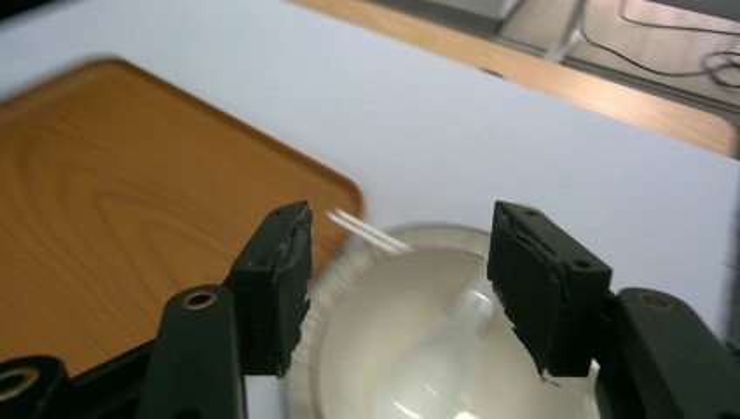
Of the surface at (54,290) and the bowl located at (419,350), the shallower in depth is the bowl located at (419,350).
Along the camera's viewing axis, the surface at (61,112) is 37.4 cm out.
Relative to the camera, the surface at (676,49) sits at a depth of 163.7 cm.
Between the surface at (100,215) and the surface at (508,116), the more distant from the lens is the surface at (508,116).
The distance from the surface at (61,112) to the bowl located at (419,350) is 41.1 cm.
Depth-wise, of the surface at (145,297) and the surface at (109,166), the nearer is the surface at (145,297).
